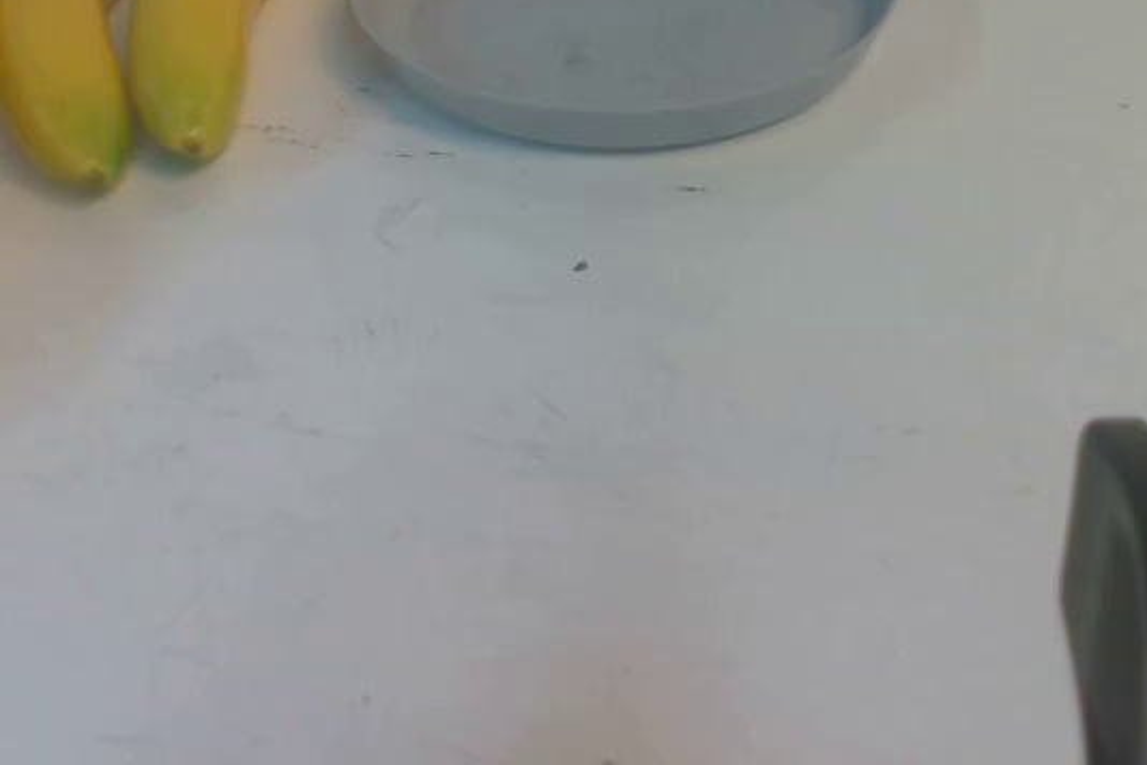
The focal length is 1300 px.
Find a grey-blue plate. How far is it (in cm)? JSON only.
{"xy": [626, 110], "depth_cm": 39.4}
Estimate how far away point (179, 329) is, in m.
0.342
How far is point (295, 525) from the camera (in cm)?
29.3
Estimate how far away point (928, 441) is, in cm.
31.4
